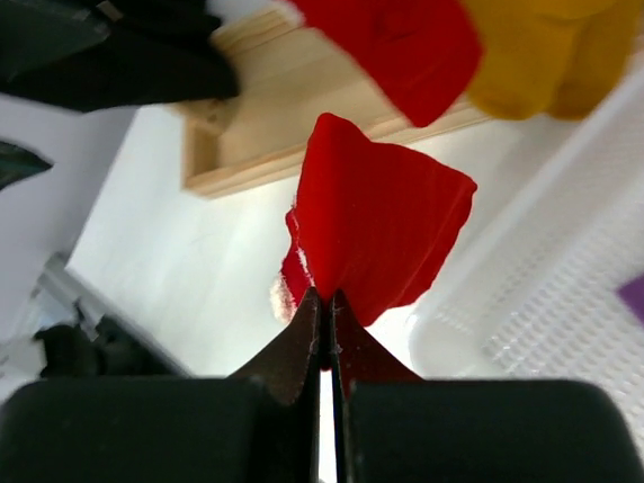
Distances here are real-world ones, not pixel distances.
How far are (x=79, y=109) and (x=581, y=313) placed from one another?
1.632 ft

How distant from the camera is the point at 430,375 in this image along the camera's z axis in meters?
0.360

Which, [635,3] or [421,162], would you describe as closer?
[421,162]

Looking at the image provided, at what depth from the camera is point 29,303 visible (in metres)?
0.809

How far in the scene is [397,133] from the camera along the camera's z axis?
48.4 cm

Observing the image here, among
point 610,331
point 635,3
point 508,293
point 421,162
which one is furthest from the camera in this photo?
point 508,293

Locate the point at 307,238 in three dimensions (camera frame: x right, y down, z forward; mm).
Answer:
(-4, -1, 142)

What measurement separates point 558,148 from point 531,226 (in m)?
0.108

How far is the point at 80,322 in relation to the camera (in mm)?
723

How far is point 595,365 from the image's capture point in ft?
1.228

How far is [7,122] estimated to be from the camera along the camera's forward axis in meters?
0.681

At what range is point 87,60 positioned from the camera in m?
0.394

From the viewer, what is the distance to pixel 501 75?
361 millimetres

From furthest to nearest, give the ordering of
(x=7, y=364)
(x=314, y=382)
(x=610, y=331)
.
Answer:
(x=7, y=364) → (x=610, y=331) → (x=314, y=382)

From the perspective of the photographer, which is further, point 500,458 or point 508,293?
point 508,293

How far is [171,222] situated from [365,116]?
338 millimetres

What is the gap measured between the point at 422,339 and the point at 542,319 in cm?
12.6

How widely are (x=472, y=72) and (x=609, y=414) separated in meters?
0.361

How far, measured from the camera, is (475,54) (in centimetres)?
33.2

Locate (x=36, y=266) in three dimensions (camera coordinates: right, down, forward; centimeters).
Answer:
(-51.8, 4.5, 80.3)

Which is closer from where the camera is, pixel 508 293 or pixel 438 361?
pixel 438 361

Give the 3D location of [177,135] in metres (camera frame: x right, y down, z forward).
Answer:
(-0.233, -0.171, 0.711)

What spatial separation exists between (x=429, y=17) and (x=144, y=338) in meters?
0.577
